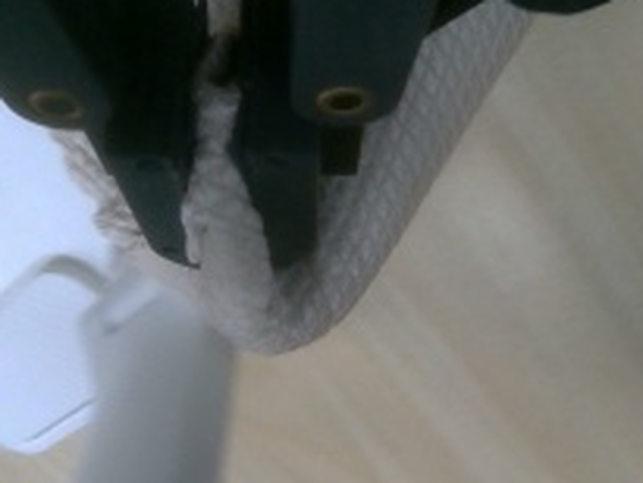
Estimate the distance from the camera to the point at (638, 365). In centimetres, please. 17.8 cm
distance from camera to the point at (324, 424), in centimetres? 22.0 cm
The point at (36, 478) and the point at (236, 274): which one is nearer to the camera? the point at (236, 274)
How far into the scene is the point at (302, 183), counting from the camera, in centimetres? 8.0 cm
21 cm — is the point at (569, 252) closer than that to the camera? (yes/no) yes
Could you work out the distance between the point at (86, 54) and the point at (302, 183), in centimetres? 2.8 cm
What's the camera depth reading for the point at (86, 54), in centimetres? 6.2 cm
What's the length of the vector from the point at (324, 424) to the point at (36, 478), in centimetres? 14.3 cm
